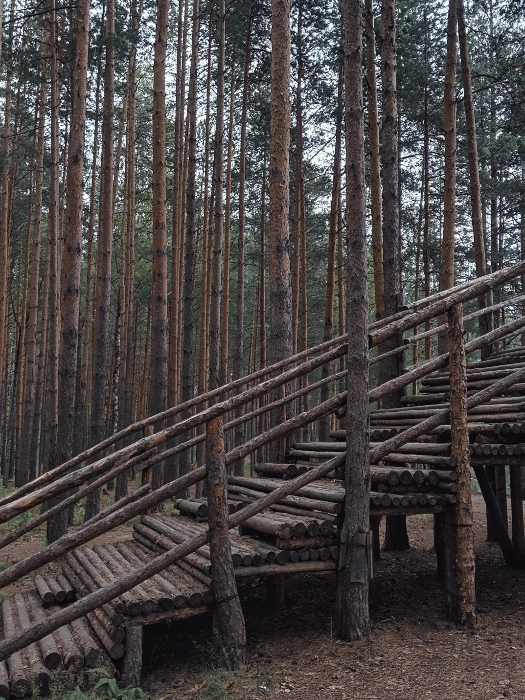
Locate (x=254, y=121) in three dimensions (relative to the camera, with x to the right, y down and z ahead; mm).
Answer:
(-263, -7436, 19225)

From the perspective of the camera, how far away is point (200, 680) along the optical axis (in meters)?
4.81

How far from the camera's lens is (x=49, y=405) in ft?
41.9

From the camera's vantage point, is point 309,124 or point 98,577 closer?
point 98,577

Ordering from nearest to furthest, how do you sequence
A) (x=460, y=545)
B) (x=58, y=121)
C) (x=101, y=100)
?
(x=460, y=545), (x=58, y=121), (x=101, y=100)

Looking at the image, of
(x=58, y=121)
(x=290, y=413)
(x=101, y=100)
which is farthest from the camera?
(x=101, y=100)

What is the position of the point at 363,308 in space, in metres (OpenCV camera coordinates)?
(0.96, -0.39, 5.60)

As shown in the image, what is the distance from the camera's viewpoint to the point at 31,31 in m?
18.8

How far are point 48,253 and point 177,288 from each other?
3573 mm

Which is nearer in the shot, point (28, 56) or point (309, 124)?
point (28, 56)

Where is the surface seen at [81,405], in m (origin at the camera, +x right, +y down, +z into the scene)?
(-5.52, 1.68, 18.26)

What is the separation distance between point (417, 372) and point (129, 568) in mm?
3568

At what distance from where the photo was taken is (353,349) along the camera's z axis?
5.66 metres

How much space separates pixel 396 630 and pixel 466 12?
60.1ft

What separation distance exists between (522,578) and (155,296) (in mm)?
7994

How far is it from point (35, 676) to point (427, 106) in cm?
1886

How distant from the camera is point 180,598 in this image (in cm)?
486

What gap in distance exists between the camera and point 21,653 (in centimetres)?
484

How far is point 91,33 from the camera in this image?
43.3 ft

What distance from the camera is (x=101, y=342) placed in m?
12.3

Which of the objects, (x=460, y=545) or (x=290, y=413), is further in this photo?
(x=290, y=413)

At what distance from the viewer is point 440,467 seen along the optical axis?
626 cm

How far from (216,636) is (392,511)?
6.63 ft
